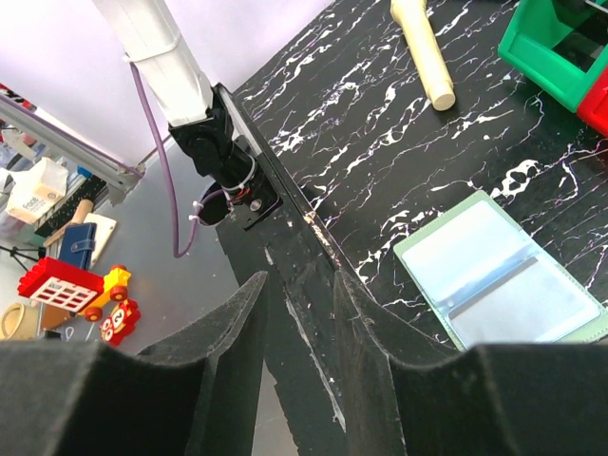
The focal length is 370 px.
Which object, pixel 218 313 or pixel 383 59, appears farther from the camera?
pixel 383 59

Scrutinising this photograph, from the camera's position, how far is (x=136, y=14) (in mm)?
356

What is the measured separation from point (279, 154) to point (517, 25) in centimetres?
33.3

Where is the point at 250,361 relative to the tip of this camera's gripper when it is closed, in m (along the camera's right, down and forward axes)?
(-0.013, 0.015, -0.050)

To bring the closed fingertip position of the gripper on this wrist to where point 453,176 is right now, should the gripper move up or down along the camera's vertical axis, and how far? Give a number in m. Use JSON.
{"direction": "up", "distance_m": 0.078}

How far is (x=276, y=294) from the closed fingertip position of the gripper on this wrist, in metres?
0.303

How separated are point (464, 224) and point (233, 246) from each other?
0.309m

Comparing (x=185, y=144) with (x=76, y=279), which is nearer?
(x=185, y=144)

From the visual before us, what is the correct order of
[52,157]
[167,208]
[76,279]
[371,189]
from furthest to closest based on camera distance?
[52,157]
[167,208]
[76,279]
[371,189]

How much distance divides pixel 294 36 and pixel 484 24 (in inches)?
14.58

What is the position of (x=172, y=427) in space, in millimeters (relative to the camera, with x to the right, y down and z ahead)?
(-19, 28, 52)

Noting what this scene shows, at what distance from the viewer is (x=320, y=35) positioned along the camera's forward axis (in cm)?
66.8

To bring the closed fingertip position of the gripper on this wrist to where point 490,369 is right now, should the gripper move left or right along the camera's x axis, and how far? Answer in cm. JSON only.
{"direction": "right", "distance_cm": 1.8}

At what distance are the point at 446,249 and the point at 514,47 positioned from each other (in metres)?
0.223

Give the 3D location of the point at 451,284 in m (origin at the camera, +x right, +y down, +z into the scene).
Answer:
(0.131, 0.047, 0.331)

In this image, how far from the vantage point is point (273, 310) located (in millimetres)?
437

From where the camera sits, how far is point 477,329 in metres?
0.304

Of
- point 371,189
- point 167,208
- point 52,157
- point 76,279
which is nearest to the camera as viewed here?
point 371,189

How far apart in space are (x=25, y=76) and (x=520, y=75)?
772 mm

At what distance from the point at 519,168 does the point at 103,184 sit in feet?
2.772

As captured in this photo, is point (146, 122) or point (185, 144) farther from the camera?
point (146, 122)

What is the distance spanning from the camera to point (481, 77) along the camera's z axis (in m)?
0.430

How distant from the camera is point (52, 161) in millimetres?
953

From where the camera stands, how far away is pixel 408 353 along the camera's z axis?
7.0cm

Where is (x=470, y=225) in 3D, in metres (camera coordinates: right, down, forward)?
(0.156, -0.006, 0.349)

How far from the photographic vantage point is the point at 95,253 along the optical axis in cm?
73.1

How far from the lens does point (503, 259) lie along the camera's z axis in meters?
0.318
